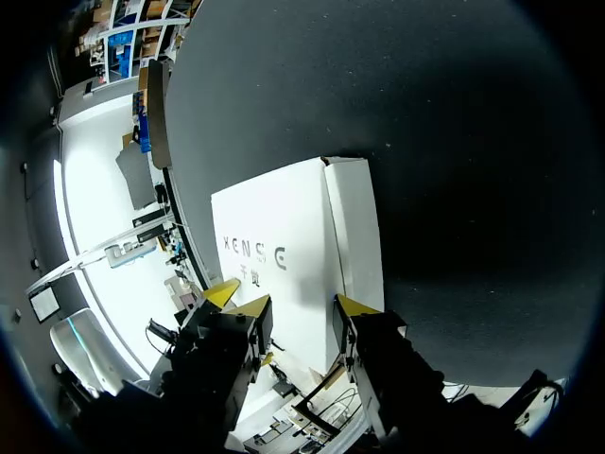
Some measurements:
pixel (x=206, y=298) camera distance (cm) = 16.7
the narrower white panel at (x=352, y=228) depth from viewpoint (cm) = 10.4
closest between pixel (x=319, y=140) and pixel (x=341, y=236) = pixel (x=341, y=236)
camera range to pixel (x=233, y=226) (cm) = 17.9
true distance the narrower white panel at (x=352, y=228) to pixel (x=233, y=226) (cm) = 11.9
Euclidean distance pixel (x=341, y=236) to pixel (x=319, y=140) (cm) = 7.8
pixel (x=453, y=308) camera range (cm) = 10.0
